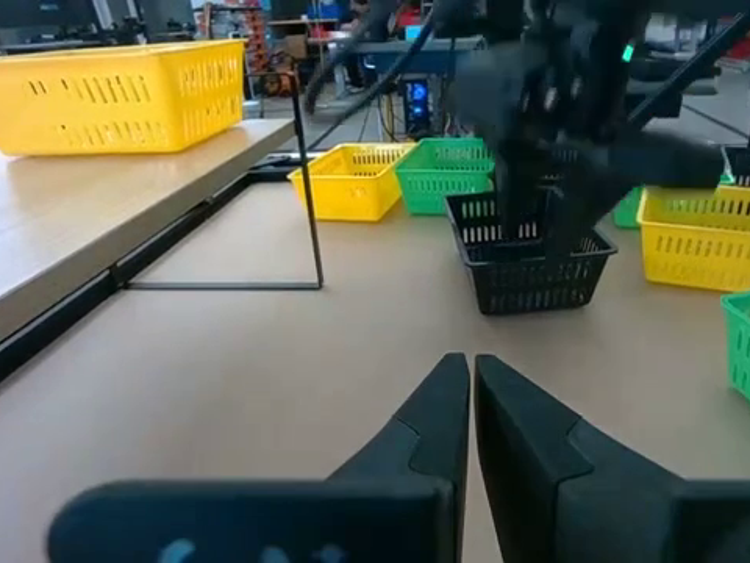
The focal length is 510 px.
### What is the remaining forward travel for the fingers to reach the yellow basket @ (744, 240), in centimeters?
27.0

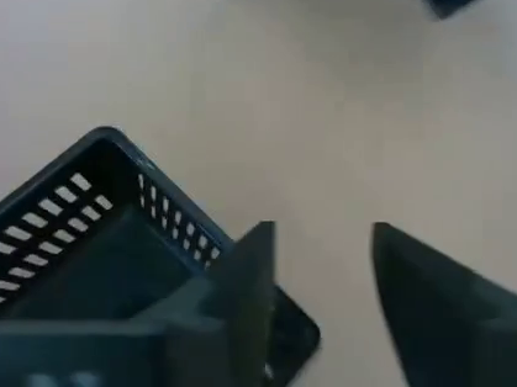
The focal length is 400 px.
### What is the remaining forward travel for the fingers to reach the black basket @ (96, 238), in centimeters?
6.9

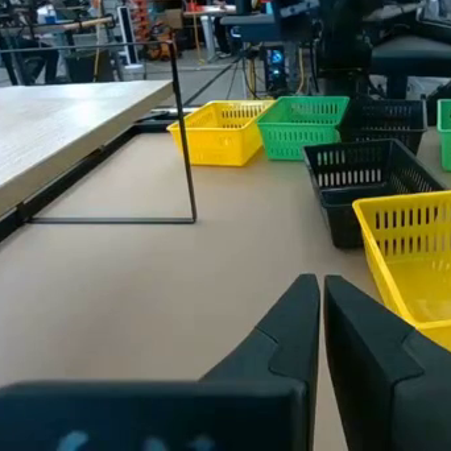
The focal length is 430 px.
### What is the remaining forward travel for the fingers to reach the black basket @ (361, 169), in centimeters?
37.8

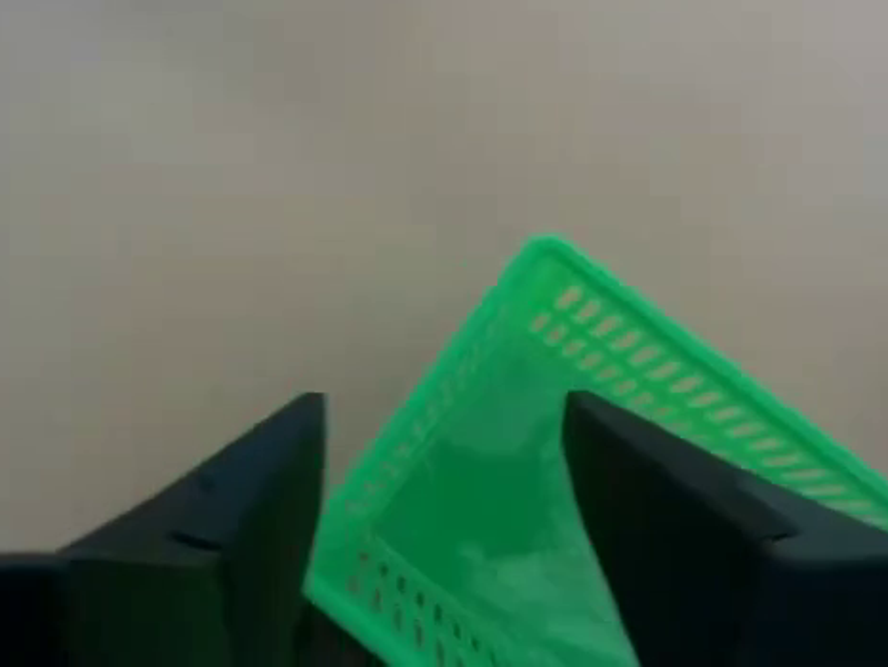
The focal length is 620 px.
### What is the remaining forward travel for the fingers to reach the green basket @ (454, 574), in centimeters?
7.3

